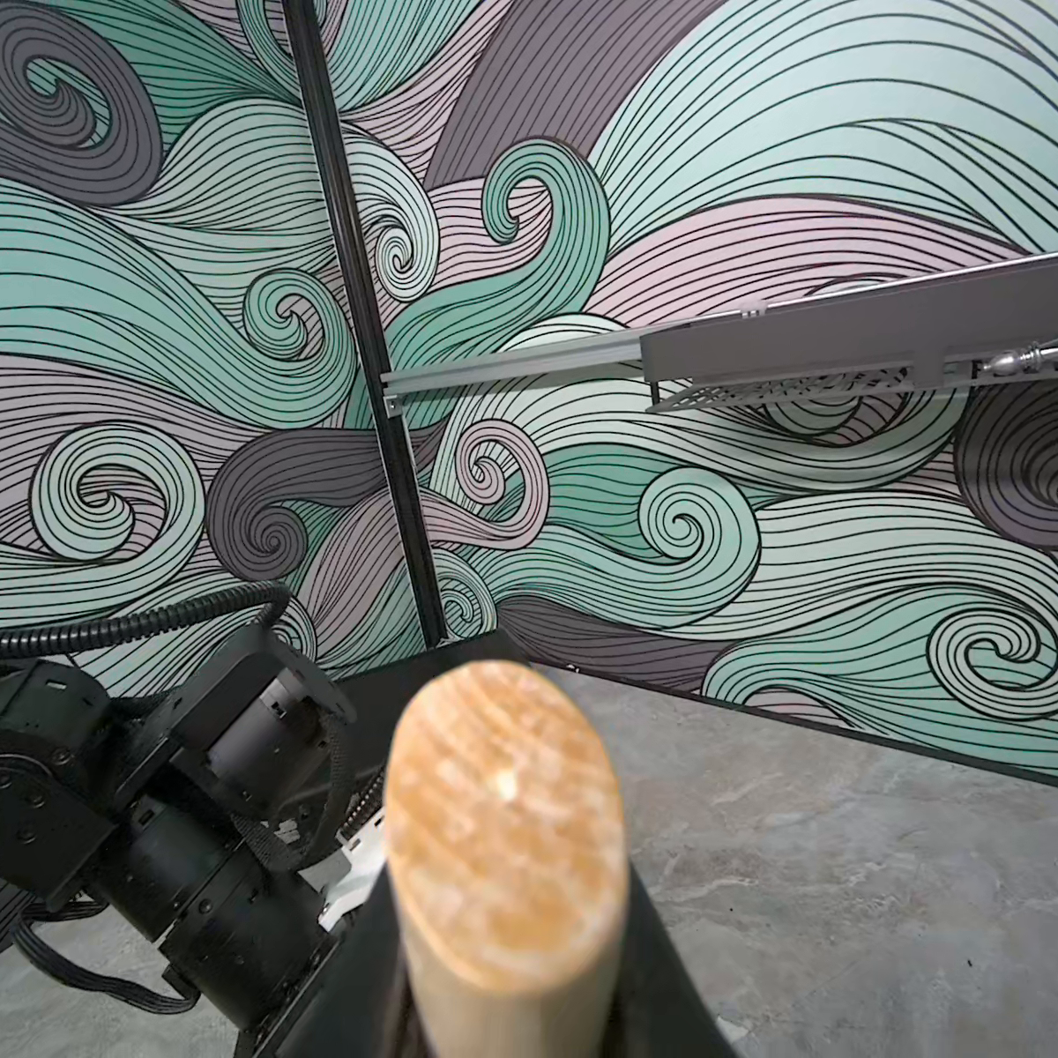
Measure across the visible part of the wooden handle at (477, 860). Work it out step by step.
Real span ≈ 2.7 cm
Endpoints: (387, 864), (626, 856)
Apparent span = √((626 - 387)² + (864 - 856)²) = 239 px
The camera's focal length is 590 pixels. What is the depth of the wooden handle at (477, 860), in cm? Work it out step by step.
Depth = focal length × real span / apparent span = 590 × 2.7 / 239 = 6.7 cm
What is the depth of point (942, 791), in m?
0.513
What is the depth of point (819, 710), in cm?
64.5
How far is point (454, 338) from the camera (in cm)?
80.5
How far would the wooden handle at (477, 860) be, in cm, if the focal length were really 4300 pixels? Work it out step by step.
Depth = focal length × real span / apparent span = 4300 × 2.7 / 239 = 48.6 cm
